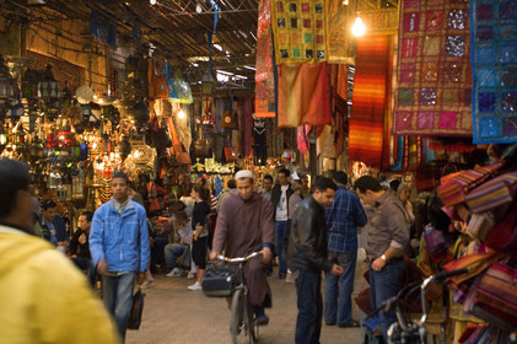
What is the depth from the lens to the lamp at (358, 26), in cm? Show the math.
Edges: (358, 16), (358, 37)
True size parallel to the image plane ≈ 14.1 cm
Apparent size = 37 − 16 = 21 px
Focal length ≈ 750 px
Distance = focal length × true size / apparent size = 750 × 14.1 / 21 = 503.6 cm
